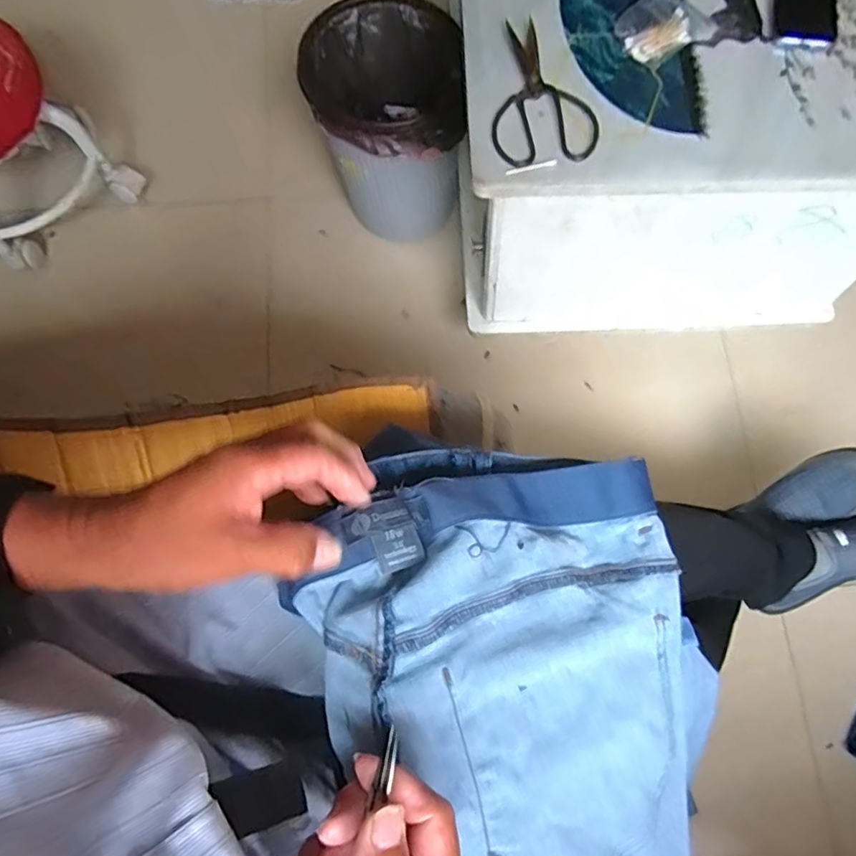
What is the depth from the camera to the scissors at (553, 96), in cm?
63.8
